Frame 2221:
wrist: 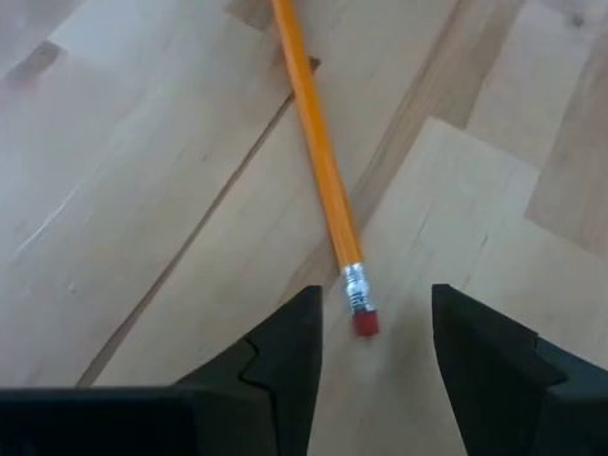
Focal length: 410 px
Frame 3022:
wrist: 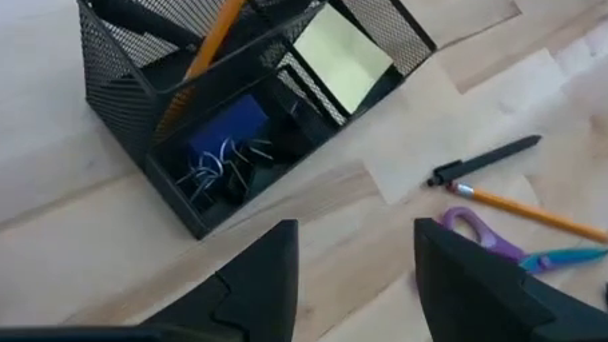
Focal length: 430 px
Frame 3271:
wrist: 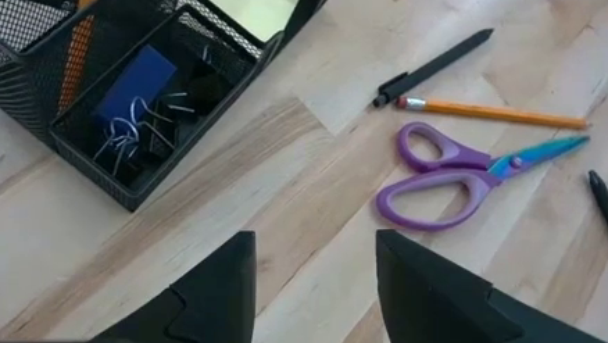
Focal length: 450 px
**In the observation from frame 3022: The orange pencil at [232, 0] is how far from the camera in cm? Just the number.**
21.9

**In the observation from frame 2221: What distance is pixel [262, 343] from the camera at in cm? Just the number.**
7.3

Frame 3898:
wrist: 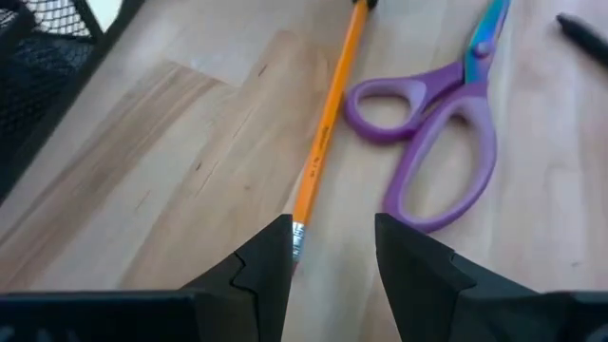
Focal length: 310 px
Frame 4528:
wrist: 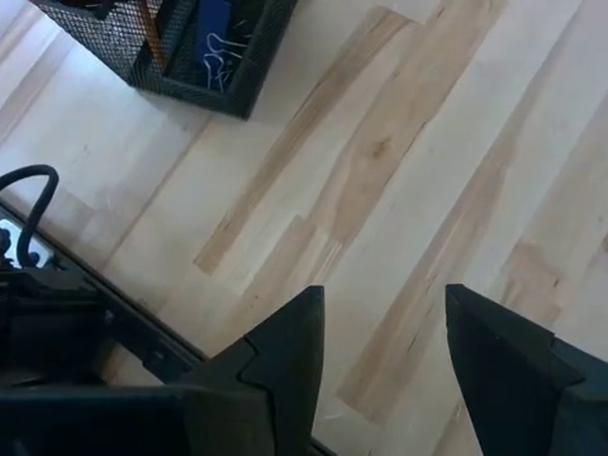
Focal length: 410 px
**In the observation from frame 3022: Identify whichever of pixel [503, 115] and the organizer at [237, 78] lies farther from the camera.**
pixel [503, 115]

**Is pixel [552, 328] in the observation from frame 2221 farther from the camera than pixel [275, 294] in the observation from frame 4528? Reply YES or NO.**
NO

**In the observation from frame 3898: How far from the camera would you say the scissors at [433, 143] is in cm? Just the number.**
14.8

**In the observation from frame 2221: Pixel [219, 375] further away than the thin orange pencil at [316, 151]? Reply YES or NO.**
NO

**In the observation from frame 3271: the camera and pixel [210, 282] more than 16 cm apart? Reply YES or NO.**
NO

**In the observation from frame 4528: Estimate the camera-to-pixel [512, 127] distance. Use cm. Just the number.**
26.4

